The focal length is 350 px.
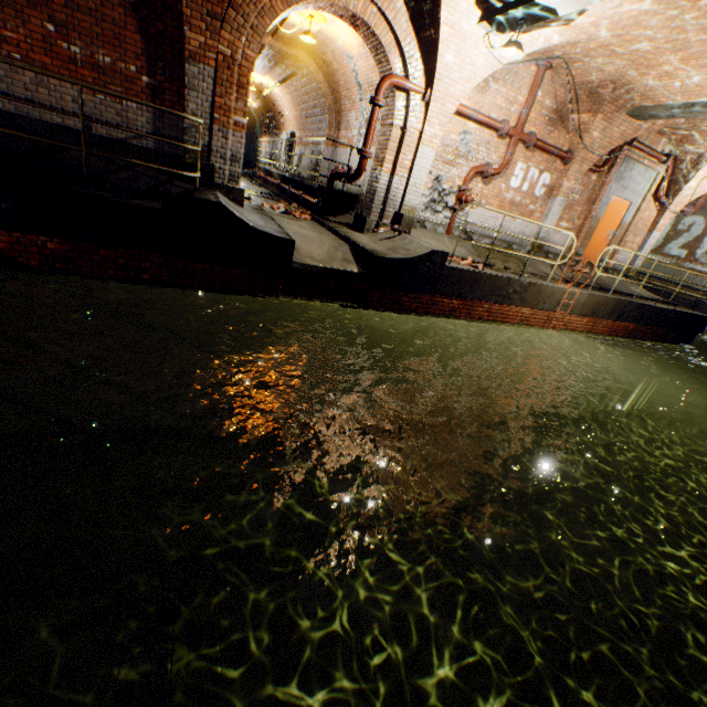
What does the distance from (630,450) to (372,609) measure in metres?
11.9

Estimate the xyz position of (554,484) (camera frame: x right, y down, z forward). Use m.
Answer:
(5.75, 3.76, 10.14)

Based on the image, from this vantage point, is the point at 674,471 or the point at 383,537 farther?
the point at 674,471

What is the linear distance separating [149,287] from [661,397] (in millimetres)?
22812

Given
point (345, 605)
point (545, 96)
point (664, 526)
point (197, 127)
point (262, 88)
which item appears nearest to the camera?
point (345, 605)

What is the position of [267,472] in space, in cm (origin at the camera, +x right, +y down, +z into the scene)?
(-183, 253, 754)

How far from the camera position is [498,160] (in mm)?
9523

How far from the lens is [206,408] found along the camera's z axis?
7.37 meters

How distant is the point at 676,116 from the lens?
827cm

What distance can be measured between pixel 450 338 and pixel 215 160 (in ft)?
21.5

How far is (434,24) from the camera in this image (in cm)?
688

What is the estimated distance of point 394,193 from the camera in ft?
29.0

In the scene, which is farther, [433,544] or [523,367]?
[523,367]

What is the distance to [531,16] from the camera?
600cm

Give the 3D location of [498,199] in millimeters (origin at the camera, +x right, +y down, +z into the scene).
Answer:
(4151, -4404, 10102)

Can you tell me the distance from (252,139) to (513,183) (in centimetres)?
2980

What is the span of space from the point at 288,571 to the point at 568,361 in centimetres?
1015

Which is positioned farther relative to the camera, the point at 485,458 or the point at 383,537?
the point at 485,458

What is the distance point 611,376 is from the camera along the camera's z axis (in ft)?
41.8

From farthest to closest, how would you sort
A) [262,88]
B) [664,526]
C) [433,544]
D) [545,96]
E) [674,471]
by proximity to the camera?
[262,88] > [674,471] > [664,526] > [545,96] > [433,544]

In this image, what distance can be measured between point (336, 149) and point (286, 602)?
13.9 meters

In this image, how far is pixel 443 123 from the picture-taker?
27.1 feet

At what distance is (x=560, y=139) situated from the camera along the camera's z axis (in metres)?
9.90
